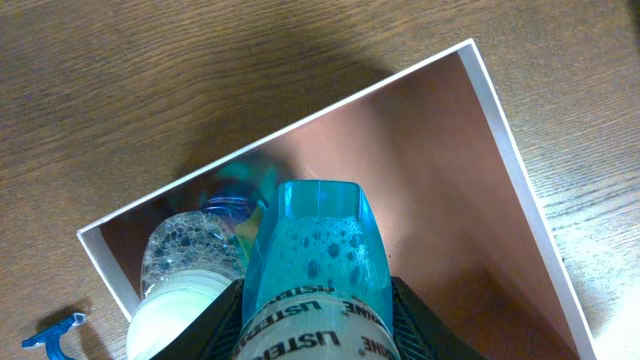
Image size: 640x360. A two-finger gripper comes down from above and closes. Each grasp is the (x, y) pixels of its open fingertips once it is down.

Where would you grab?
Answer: [[351, 78], [366, 112]]

